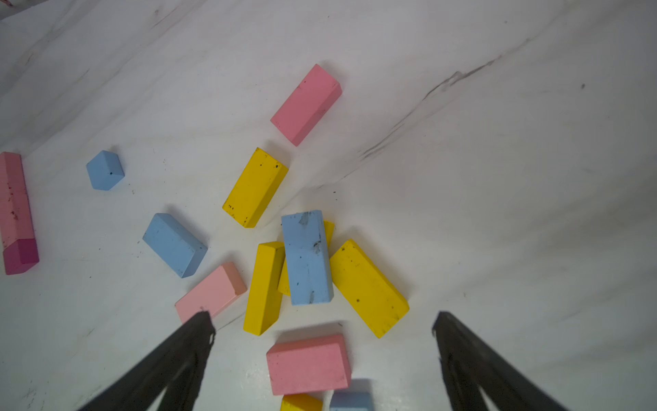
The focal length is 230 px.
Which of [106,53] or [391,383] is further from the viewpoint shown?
[106,53]

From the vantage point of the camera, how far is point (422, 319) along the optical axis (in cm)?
16.8

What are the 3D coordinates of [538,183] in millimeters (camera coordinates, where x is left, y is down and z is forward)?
(-151, -9, 159)

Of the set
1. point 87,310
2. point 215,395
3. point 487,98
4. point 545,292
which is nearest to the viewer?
point 545,292

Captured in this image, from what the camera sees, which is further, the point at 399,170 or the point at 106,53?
the point at 106,53

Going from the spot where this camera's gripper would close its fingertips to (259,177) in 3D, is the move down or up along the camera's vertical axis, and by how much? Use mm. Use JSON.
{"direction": "up", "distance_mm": 67}

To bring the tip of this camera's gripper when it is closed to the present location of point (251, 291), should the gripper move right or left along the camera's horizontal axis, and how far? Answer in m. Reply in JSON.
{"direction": "left", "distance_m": 0.053}

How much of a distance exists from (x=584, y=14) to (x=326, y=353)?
29.2 centimetres

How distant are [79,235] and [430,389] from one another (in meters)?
0.385

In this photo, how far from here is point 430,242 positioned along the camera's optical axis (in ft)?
0.566

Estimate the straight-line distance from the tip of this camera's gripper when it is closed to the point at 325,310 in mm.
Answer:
98

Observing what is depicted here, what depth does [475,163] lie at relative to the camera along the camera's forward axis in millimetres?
170

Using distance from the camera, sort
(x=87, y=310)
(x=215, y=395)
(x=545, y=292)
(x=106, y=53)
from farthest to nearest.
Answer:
(x=106, y=53)
(x=87, y=310)
(x=215, y=395)
(x=545, y=292)

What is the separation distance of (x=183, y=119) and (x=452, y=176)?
0.265m

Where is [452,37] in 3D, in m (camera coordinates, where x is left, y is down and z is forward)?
(-0.106, -0.120, 0.184)

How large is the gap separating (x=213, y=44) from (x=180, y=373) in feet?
0.911

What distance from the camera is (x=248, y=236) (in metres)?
0.212

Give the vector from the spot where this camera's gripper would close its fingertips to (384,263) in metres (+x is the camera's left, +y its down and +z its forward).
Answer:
(-0.049, -0.003, 0.084)

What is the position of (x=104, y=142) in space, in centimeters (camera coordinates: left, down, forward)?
(25.9, -6.1, 27.5)

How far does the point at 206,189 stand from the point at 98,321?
0.605ft

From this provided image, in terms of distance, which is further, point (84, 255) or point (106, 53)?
point (106, 53)

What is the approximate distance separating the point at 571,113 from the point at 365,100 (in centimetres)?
14.3

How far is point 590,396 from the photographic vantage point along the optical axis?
0.141 metres

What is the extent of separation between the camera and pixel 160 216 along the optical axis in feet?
0.734

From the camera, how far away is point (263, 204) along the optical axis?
0.203m

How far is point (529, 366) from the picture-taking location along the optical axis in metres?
0.150

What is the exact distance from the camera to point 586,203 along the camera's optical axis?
15.1 centimetres
